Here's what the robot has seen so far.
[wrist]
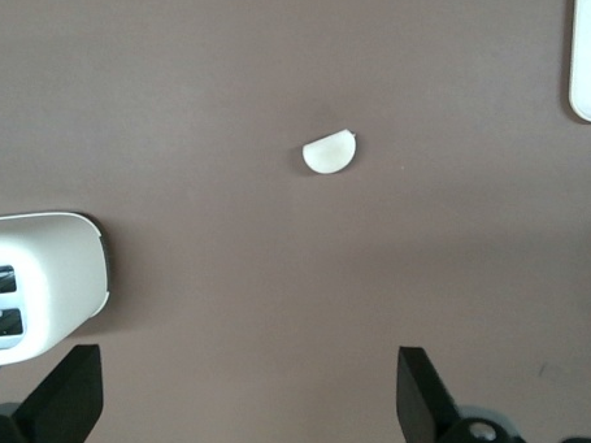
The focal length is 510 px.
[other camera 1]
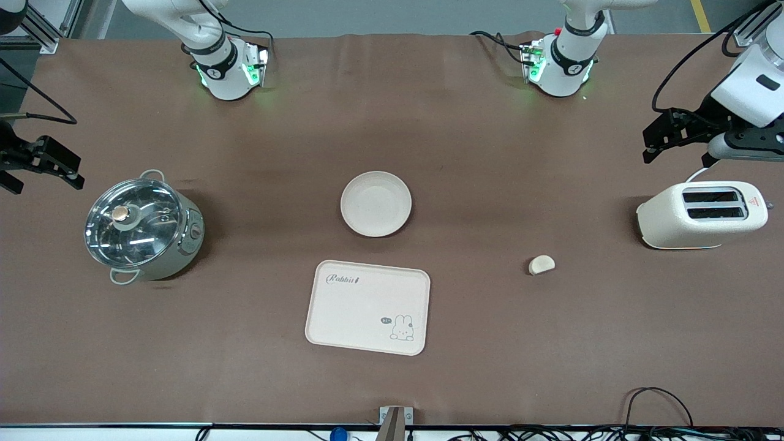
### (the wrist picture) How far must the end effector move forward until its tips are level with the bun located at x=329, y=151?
437 millimetres

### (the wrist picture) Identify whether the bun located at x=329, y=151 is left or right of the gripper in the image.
right

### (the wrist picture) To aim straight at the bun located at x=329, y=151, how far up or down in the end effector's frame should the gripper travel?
65 millimetres up

